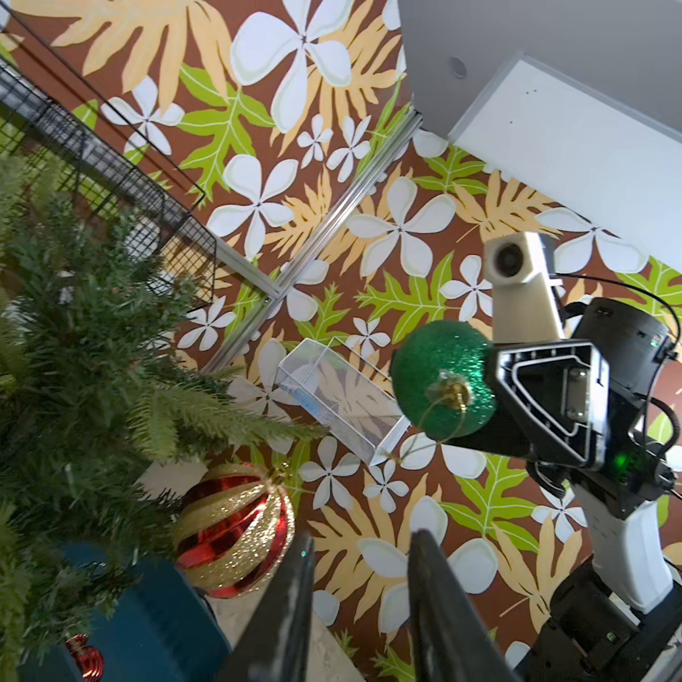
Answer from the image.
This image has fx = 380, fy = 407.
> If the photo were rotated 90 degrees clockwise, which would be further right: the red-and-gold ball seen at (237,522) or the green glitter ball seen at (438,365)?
the green glitter ball
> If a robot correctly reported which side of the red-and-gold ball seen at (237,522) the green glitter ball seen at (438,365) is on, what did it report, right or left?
right
